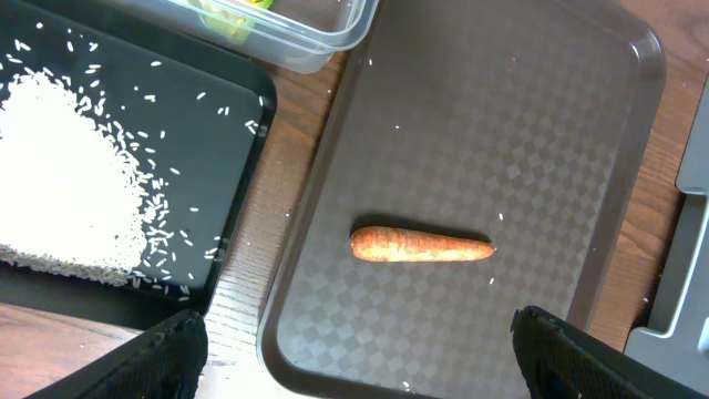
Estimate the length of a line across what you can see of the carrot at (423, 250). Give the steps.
Real size: about 2.3 cm
Edge pixels: (423, 233), (423, 261)
Size in pixels = 261 - 233 = 28 px
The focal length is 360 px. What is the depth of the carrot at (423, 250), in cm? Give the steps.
Depth = focal length * real size / size in pixels = 360 * 2.3 / 28 = 29.6 cm
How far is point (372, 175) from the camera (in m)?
0.30
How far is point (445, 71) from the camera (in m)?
0.31
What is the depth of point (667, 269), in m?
0.37
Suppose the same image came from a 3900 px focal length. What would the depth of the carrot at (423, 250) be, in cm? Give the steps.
Depth = focal length * real size / size in pixels = 3900 * 2.3 / 28 = 320.4 cm
